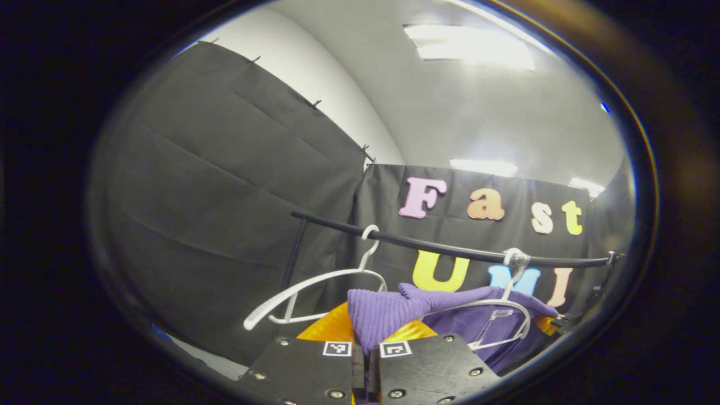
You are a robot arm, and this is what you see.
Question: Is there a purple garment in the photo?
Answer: Yes, there is a purple garment near the gripper.

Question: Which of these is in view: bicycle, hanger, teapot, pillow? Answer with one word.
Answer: Hanger

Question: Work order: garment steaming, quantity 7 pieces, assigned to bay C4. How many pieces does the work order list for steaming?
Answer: The work order lists 7 pieces for steaming.

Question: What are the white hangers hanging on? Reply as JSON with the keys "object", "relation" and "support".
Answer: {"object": "white hangers", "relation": "on", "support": "black rail"}

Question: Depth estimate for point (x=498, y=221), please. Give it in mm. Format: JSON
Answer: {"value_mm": 745}

